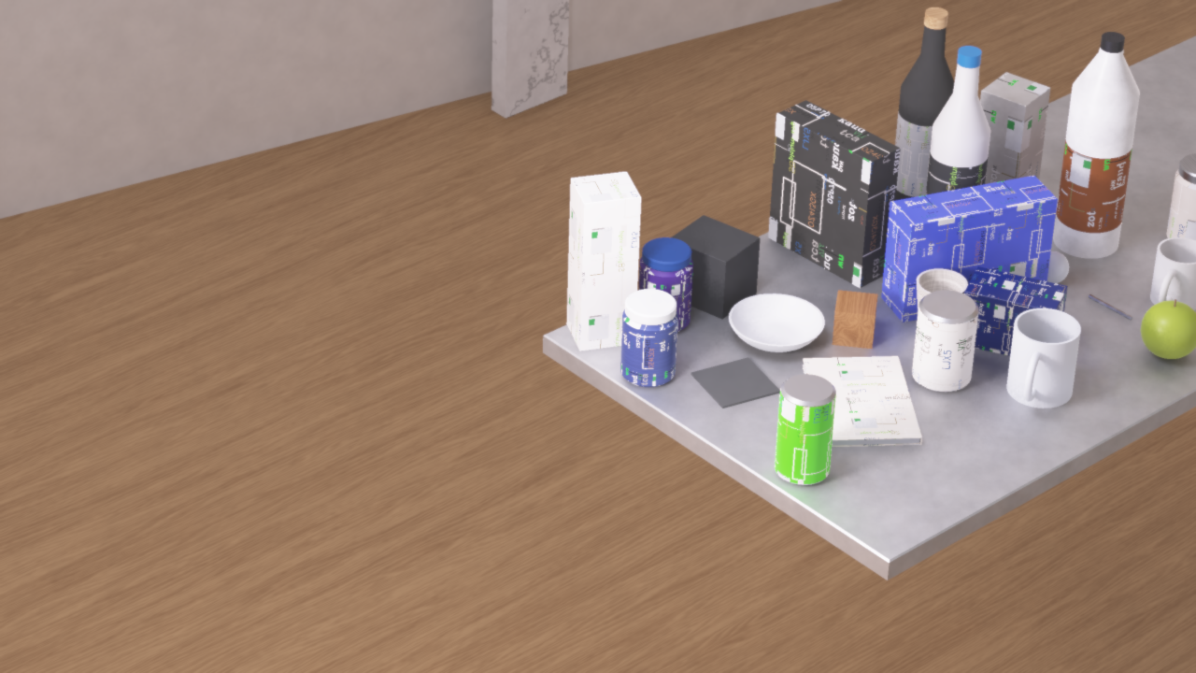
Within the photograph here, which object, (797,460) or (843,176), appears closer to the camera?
(797,460)

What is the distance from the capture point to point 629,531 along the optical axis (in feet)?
16.805

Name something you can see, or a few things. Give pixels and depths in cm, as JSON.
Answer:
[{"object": "book", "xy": [868, 401], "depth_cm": 385.2}, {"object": "tile", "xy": [735, 382], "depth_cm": 389.1}]

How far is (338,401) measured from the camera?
541.1 centimetres

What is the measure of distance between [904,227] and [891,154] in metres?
0.106

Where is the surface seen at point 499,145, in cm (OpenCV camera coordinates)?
(-19.5, -37.9, 616.9)

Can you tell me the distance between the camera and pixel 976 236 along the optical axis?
13.092ft

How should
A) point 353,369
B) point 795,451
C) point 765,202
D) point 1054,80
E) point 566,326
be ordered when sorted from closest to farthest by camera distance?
point 795,451 < point 566,326 < point 353,369 < point 765,202 < point 1054,80

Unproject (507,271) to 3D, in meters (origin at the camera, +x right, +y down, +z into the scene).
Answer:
(-0.167, -0.121, 5.779)

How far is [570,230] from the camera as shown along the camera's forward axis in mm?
3914

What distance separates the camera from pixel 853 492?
3.711 m

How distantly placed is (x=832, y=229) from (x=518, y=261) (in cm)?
178.4

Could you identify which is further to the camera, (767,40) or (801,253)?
(767,40)

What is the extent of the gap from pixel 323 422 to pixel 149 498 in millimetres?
357

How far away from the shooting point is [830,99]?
6.363 m

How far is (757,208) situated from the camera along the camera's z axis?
19.661 feet

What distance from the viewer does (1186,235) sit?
417.3 cm

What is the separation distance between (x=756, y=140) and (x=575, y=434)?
3.572ft
